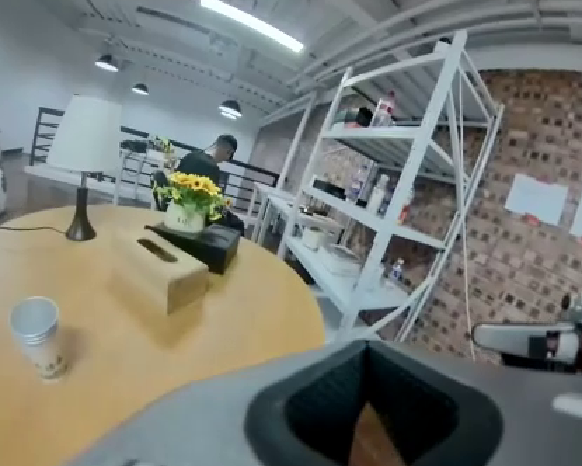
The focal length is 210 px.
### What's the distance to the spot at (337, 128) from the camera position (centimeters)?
Approx. 128.4 cm.

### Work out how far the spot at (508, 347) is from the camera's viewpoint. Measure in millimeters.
Approx. 108 mm.

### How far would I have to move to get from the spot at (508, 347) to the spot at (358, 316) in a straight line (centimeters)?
Approx. 150.9 cm.

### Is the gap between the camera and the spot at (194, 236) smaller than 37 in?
Yes.

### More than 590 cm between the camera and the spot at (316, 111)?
No.

